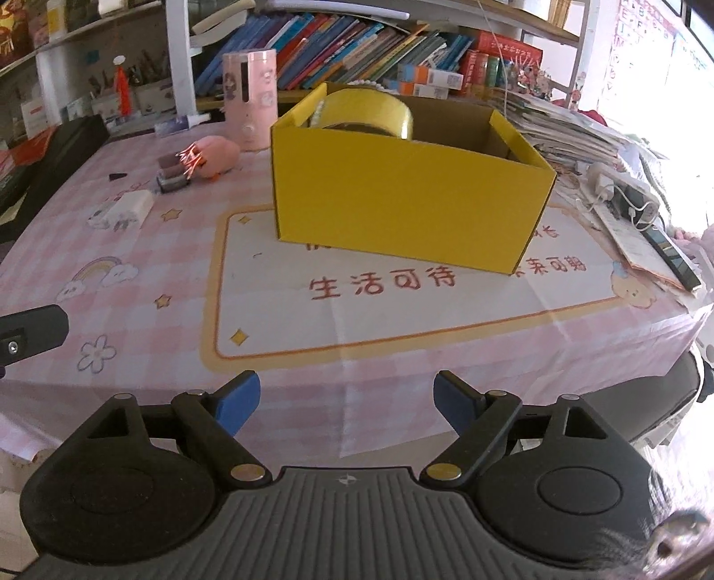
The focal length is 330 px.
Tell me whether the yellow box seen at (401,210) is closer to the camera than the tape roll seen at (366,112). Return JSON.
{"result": false}
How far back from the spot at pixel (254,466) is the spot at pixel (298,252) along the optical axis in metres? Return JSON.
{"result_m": 0.256}
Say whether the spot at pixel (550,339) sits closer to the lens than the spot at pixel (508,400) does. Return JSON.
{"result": false}
